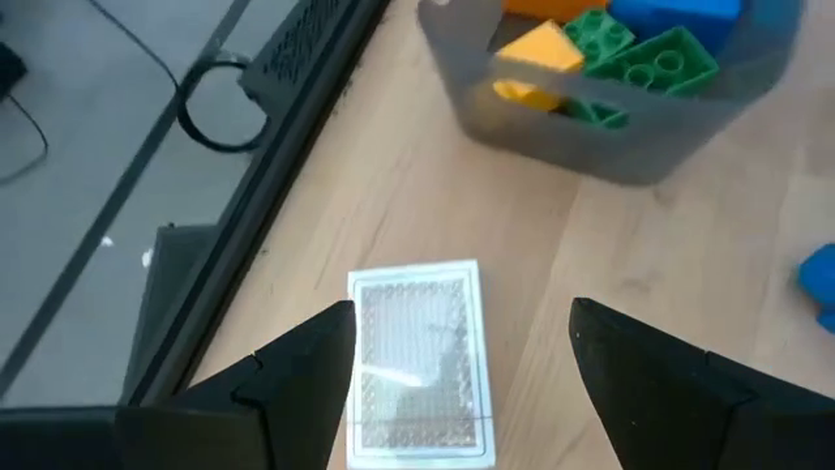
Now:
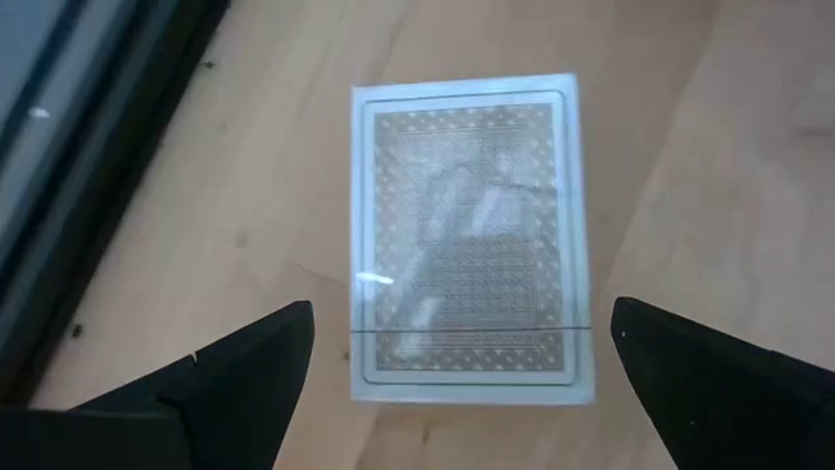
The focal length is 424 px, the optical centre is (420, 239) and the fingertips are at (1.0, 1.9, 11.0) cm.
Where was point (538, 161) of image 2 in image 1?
[456, 312]
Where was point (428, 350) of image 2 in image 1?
[393, 434]
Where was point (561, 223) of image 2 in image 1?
[470, 351]
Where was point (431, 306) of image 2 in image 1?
[395, 405]
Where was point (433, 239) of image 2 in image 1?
[395, 363]
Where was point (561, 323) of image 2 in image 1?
[473, 415]
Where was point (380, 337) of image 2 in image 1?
[364, 426]
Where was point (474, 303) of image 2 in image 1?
[421, 403]
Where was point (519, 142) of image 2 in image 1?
[445, 302]
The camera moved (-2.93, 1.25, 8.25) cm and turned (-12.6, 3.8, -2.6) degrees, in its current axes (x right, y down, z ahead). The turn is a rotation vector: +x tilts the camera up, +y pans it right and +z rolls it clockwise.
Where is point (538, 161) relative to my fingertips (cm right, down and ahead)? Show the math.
Match in image 1: (456, 312)
Lens distortion: small
Without the rotation = (456, 312) rotated by (12.6, -3.8, 2.6) degrees = (426, 219)
Disparity in x = 426 - 538 = -112 px
Pixels from centre = 426 - 420 = 6 px
Depth = (focal length * move right - pixels from centre * move ahead) / disparity = (424 * (-2.93) - 6 * 8.25) / (-112) = (-1242.32 - 49.5) / (-112) = -1291.82 / (-112) = 11.5 cm
Right of the camera = (x - centre x) * depth / focal length = (538 - 420) * 11.5 / 424 = 3.2 cm
Down from the camera = (y - centre y) * depth / focal length = (161 - 239) * 11.5 / 424 = -2.1 cm
Offset = (right, down, depth) - fingertips = (3.2, -2.1, 11.5) - (1.0, 1.9, 11.0) = (2.2, -4.0, 0.5) cm
Would the fingertips close on that exact spot? no
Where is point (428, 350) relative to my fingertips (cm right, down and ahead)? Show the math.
Match in image 1: (393, 434)
Lens distortion: small
Without the rotation = (393, 434) rotated by (12.6, -3.8, 2.6) degrees = (361, 329)
Disparity in x = 361 - 428 = -67 px
Pixels from centre = 361 - 420 = -59 px
Depth = (focal length * move right - pixels from centre * move ahead) / disparity = (424 * (-2.93) - (-59) * 8.25) / (-67) = (-1242.32 - (-486.75)) / (-67) = -755.57 / (-67) = 11.3 cm
Right of the camera = (x - centre x) * depth / focal length = (428 - 420) * 11.3 / 424 = 0.2 cm
Down from the camera = (y - centre y) * depth / focal length = (350 - 239) * 11.3 / 424 = 3.0 cm
Offset = (right, down, depth) - fingertips = (0.2, 3.0, 11.3) - (1.0, 1.9, 11.0) = (-0.8, 1.1, 0.3) cm
Would the fingertips close on that exact spot? maybe
